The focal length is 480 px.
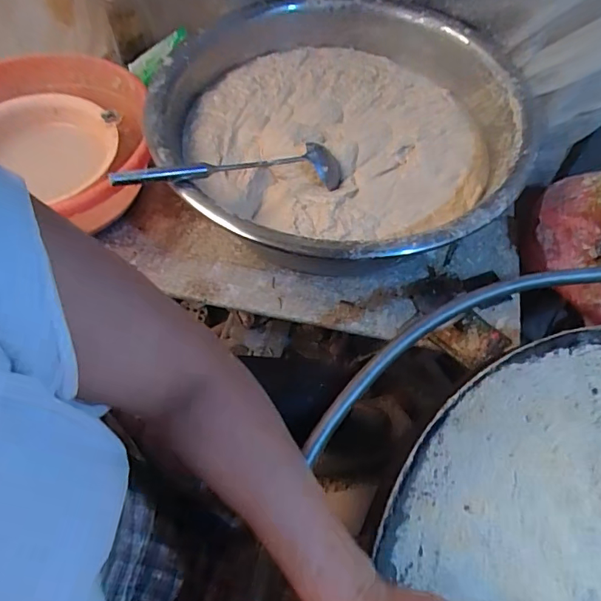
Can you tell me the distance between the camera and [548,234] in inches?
30.99

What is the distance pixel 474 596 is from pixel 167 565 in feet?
0.991

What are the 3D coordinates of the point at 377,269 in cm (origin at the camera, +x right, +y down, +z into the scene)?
(13.1, -5.3, 82.6)

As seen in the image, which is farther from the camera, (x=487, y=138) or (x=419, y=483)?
(x=487, y=138)

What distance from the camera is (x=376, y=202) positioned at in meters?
0.789

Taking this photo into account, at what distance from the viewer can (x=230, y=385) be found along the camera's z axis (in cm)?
34.5

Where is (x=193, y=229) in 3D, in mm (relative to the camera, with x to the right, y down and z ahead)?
(-187, -125, 852)

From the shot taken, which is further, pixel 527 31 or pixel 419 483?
pixel 527 31

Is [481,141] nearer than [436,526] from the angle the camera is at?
No

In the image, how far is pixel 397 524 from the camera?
0.425m

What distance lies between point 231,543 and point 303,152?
1.863 ft

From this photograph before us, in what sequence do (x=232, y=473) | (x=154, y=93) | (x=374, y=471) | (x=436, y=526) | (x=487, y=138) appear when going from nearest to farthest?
(x=232, y=473)
(x=436, y=526)
(x=154, y=93)
(x=487, y=138)
(x=374, y=471)

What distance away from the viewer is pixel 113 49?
104.3cm

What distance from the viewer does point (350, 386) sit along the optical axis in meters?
0.501

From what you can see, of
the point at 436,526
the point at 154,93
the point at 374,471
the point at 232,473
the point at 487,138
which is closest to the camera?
the point at 232,473

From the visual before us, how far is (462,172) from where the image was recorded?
0.794 meters

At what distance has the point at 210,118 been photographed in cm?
84.2

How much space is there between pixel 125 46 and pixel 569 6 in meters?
0.861

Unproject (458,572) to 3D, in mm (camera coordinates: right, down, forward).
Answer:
(132, 227, 404)

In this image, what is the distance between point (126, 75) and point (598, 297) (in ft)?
2.866

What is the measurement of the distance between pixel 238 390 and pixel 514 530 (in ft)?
0.906

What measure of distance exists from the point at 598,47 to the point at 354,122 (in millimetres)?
395

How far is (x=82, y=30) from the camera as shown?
1.033 meters
